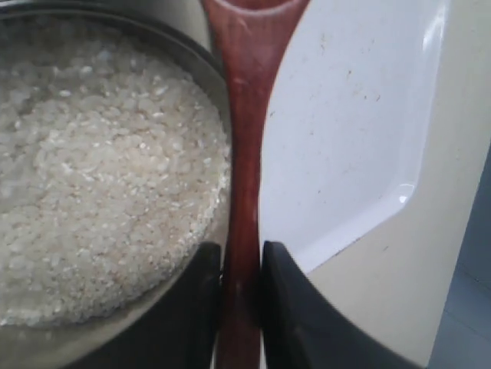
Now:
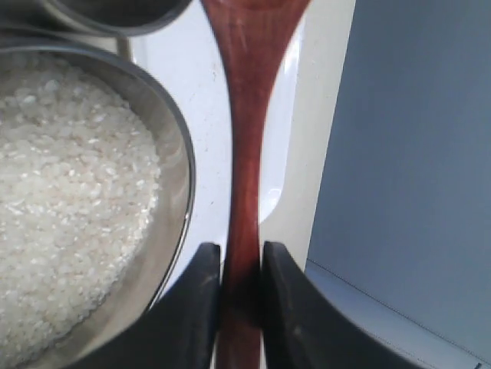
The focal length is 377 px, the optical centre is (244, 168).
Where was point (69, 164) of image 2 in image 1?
[140, 136]
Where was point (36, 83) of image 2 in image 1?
[89, 53]
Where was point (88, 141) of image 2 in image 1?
[153, 115]
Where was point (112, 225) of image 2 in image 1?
[181, 201]
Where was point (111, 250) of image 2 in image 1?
[180, 226]
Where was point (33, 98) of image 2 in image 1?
[90, 68]
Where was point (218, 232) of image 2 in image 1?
[327, 223]
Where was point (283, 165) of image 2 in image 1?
[417, 156]
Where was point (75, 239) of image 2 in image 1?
[146, 210]
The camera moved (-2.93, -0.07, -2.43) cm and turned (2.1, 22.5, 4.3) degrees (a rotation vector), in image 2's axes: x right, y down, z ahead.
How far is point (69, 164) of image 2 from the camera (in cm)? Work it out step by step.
Match in image 1: (140, 136)
Lens distortion: small
Corrected for the turn = (140, 136) rotated by (-2.1, -22.5, -4.3) degrees = (-51, 161)
Parallax in x = -51 - 69 = -120 px
Pixels from centre = -51 - 244 = -295 px
Depth = (focal length × move right - pixels from centre × move ahead) / parallax = (377 × (-2.93) - (-295) × (-2.43)) / (-120) = (-1104.61 - 716.85) / (-120) = -1821.46 / (-120) = 15.2 cm
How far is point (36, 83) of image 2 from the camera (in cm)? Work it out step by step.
Match in image 1: (89, 53)
Lens distortion: small
Corrected for the turn = (89, 53) rotated by (-2.1, -22.5, -4.3) degrees = (-139, 57)
Parallax in x = -139 - 36 = -175 px
Pixels from centre = -139 - 244 = -383 px
Depth = (focal length × move right - pixels from centre × move ahead) / parallax = (377 × (-2.93) - (-383) × (-2.43)) / (-175) = (-1104.61 - 930.69) / (-175) = -2035.3 / (-175) = 11.6 cm
